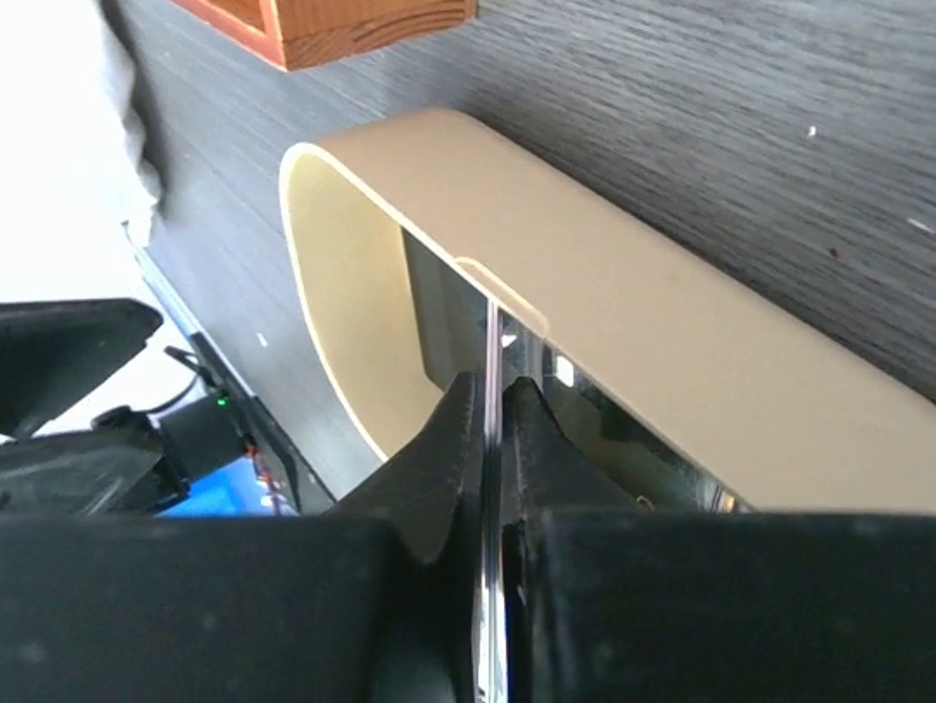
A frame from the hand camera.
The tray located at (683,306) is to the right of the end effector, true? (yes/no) Yes
